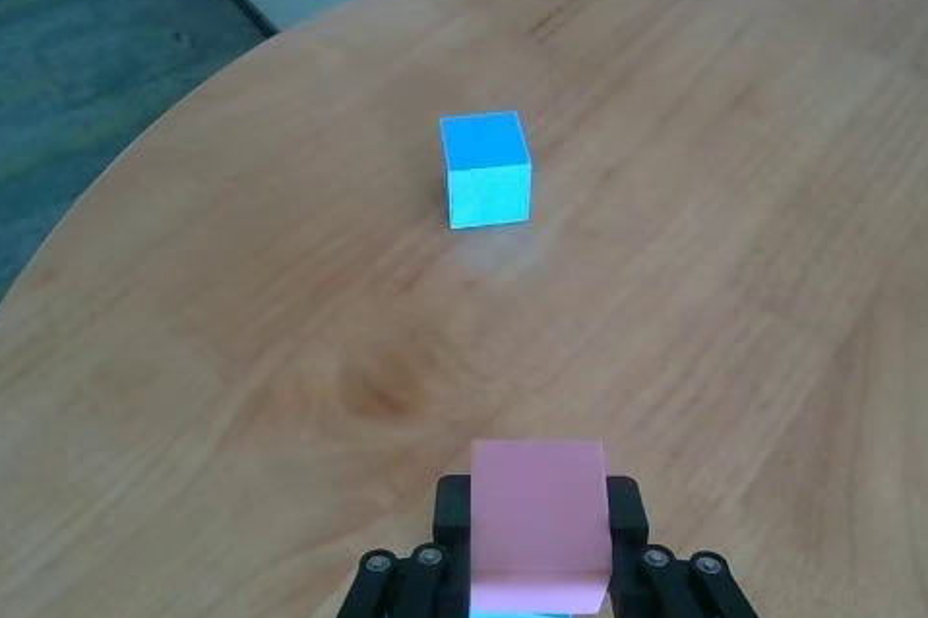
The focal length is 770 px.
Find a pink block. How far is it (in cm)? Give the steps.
Location: (539, 529)
Edges: (541, 442), (541, 613)
Span in the image = 613 - 442 = 171 px
True span ~ 3.6 cm
Depth = focal length * true span / span in the image = 770 * 3.6 / 171 = 16.2 cm
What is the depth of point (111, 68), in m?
1.580
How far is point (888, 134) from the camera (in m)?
0.329
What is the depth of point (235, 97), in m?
0.340
